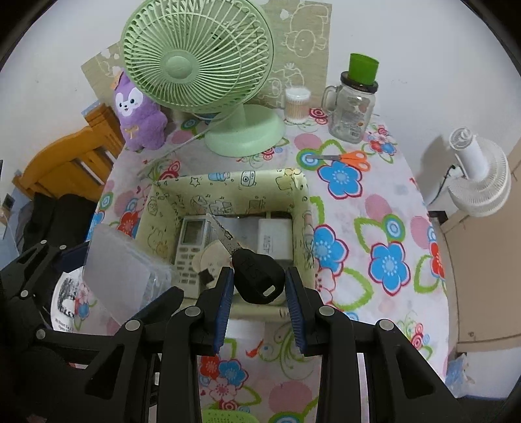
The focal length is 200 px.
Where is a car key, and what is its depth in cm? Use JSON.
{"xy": [256, 275], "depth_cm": 11.8}
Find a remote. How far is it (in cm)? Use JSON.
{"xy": [190, 244], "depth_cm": 26.5}
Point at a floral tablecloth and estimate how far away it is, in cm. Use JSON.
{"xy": [374, 228], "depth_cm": 27.8}
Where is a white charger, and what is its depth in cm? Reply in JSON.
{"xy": [274, 238], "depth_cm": 25.2}
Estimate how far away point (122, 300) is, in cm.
10.1
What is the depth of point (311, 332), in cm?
6.8
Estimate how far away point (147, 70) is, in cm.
17.3
